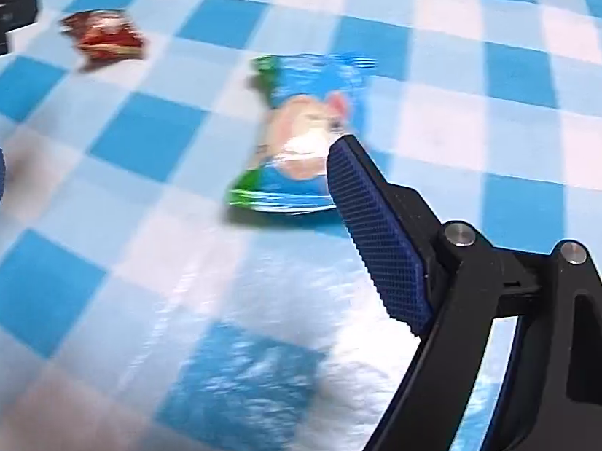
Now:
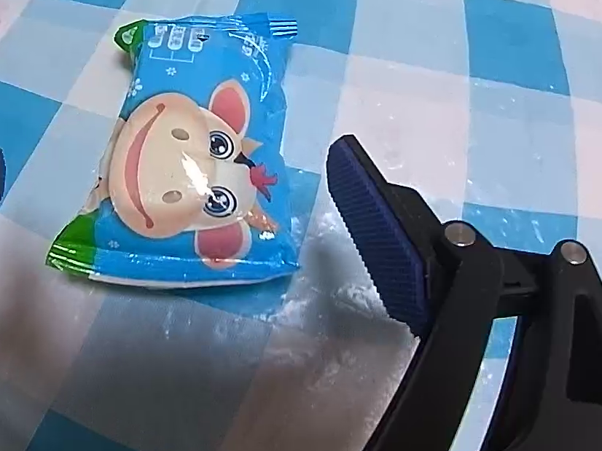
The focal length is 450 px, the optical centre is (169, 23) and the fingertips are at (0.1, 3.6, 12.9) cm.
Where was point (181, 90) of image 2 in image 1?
[310, 93]
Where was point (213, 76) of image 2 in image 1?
[328, 88]
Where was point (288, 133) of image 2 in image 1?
[366, 130]
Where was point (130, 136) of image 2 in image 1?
[281, 118]
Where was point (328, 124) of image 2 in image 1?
[391, 126]
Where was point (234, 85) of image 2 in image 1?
[339, 94]
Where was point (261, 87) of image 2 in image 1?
[354, 96]
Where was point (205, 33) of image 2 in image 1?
[320, 62]
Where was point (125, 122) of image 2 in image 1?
[277, 110]
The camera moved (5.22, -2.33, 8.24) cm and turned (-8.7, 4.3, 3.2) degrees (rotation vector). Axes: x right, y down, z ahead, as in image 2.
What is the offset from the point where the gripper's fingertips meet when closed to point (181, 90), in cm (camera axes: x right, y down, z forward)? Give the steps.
Match in image 1: (310, 93)
Lens distortion: too large to triangulate
Depth ≈ 14.4 cm
Right of the camera = (x - centre x) × depth / focal length = (181 - 169) × 14.4 / 450 = 0.4 cm
Down from the camera = (y - centre y) × depth / focal length = (90 - 23) × 14.4 / 450 = 2.1 cm
From the fingertips = (right, down, depth) - fingertips = (0.4, 2.1, 14.4) - (0.1, 3.6, 12.9) = (0.3, -1.5, 1.5) cm
Would the fingertips close on that exact spot? no
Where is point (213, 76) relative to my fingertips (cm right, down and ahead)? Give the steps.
Match in image 1: (328, 88)
Lens distortion: too large to triangulate
Depth ≈ 15.0 cm
Right of the camera = (x - centre x) × depth / focal length = (213 - 169) × 15.0 / 450 = 1.5 cm
Down from the camera = (y - centre y) × depth / focal length = (76 - 23) × 15.0 / 450 = 1.8 cm
From the fingertips = (right, down, depth) - fingertips = (1.5, 1.8, 15.0) - (0.1, 3.6, 12.9) = (1.4, -1.8, 2.1) cm
Would the fingertips close on that exact spot? no
